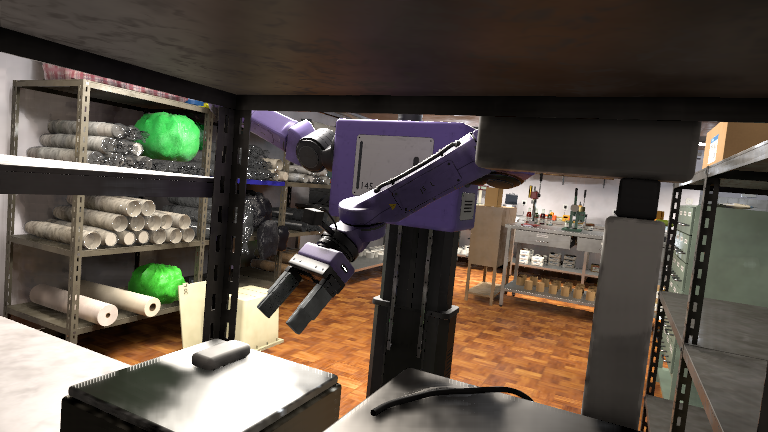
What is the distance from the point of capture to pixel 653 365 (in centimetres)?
233.6

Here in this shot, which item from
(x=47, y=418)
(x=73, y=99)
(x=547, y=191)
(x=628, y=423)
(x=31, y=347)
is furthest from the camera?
(x=547, y=191)

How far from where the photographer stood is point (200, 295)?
3153 millimetres

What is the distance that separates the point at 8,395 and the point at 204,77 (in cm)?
64.7

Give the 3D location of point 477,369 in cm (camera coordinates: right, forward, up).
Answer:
(61.5, 317.0, -101.0)

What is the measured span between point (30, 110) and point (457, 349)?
10.234ft

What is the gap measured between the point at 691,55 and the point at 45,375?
1108 mm

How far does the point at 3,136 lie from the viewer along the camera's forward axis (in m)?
2.674

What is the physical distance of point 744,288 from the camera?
236.8 centimetres

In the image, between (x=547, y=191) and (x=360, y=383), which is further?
(x=547, y=191)

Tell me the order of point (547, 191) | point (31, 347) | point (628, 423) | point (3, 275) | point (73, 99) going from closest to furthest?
1. point (628, 423)
2. point (31, 347)
3. point (3, 275)
4. point (73, 99)
5. point (547, 191)

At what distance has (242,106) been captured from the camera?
31.40 inches

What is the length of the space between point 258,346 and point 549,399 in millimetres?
1824

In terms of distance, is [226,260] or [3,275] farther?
[3,275]

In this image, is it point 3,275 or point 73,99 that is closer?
point 3,275

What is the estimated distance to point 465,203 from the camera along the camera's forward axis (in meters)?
1.112

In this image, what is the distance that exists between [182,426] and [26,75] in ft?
10.001

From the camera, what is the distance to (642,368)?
56.0cm

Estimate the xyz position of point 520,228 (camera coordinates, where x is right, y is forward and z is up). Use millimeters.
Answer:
(1376, 4856, -126)

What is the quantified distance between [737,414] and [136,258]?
3483mm

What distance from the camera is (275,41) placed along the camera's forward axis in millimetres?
454

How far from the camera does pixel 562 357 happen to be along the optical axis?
3.573 metres

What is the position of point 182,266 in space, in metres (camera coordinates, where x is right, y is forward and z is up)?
(-1.627, 3.888, -0.408)
